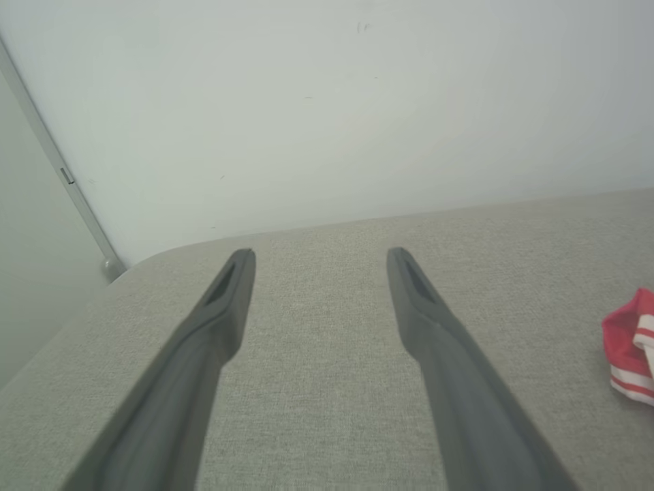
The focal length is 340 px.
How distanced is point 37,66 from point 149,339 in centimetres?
66.5

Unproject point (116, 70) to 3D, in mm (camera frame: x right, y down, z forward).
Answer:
(-396, -329, 608)

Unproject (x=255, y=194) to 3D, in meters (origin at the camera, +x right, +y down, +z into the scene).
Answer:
(-0.150, -0.109, 0.706)

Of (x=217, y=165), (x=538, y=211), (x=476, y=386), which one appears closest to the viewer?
(x=476, y=386)

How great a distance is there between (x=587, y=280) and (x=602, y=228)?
0.102 metres

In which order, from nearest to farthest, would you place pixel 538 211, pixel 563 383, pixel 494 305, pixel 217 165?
pixel 563 383
pixel 494 305
pixel 538 211
pixel 217 165

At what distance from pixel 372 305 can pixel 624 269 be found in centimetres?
22.1

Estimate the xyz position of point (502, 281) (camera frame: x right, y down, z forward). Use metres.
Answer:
(0.157, 0.032, 0.294)

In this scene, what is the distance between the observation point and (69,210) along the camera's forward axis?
73.8 cm

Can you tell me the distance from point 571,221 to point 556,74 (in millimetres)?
310

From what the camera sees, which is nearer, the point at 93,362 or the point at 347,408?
the point at 347,408

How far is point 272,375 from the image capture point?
0.841 feet

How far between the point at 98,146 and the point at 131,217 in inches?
6.74

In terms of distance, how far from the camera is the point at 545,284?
0.278m

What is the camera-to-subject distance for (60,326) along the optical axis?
0.703m

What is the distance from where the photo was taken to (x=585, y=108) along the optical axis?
0.527m

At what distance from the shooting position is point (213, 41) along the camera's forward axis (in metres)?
0.561

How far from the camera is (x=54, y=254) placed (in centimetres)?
70.0

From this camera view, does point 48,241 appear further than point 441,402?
Yes

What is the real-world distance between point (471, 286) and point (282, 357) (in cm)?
17.6

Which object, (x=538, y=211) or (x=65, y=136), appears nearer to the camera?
(x=538, y=211)

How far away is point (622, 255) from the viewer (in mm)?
290

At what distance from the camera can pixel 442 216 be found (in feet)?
1.448
